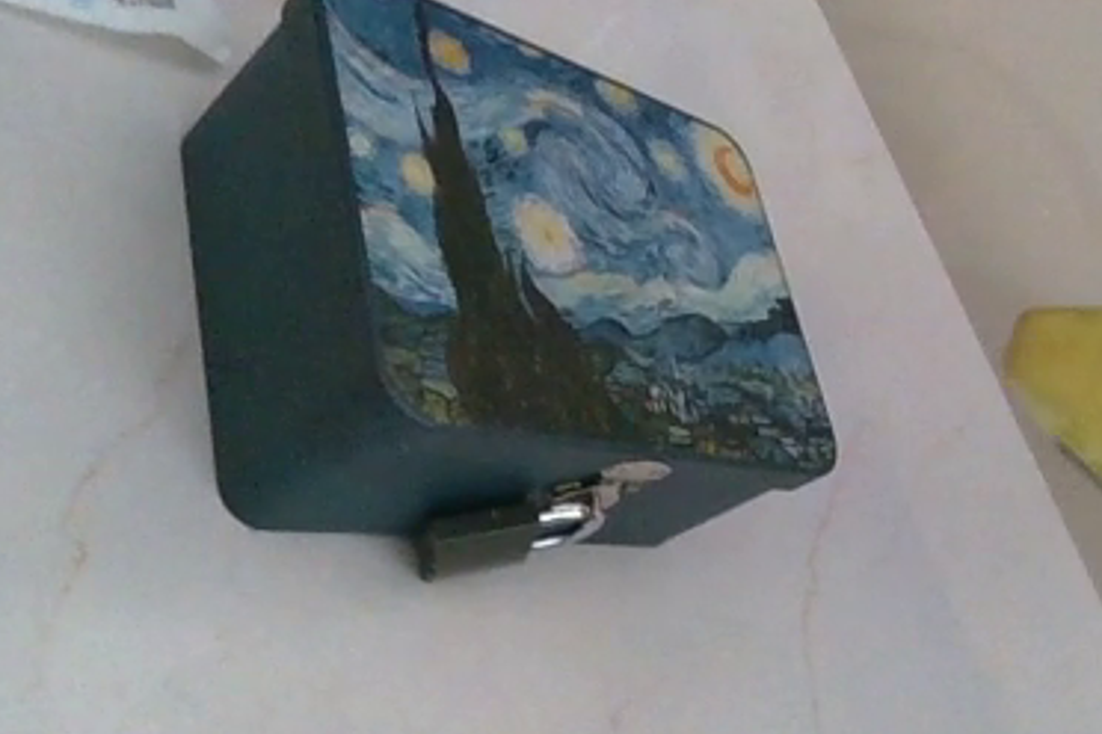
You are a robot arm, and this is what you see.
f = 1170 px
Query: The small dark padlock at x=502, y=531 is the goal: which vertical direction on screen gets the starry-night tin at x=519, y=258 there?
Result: down
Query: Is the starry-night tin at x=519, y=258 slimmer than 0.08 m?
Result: no
